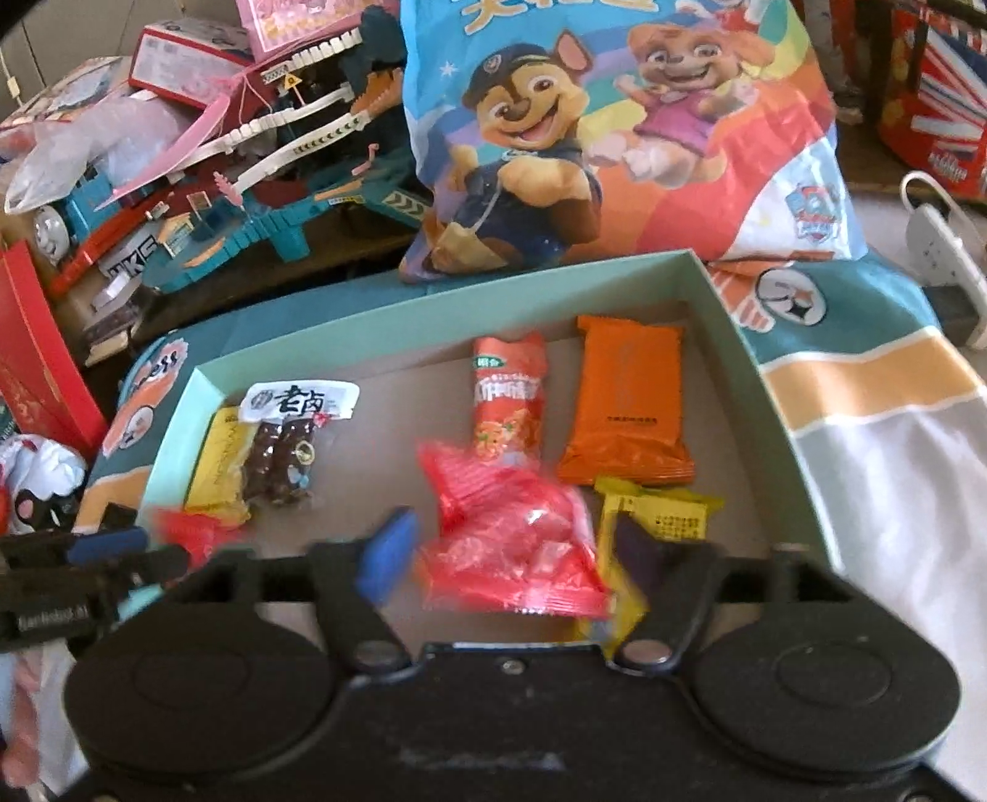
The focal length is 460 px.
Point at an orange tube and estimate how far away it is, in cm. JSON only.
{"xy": [508, 395], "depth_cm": 27.5}
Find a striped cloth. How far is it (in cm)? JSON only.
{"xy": [864, 401], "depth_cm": 23.0}
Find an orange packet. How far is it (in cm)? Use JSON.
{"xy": [627, 406], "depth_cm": 24.1}
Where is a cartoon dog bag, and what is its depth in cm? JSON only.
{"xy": [617, 136], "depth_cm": 28.0}
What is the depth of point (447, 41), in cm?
34.7
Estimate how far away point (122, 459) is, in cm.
36.0
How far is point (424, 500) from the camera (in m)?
0.26
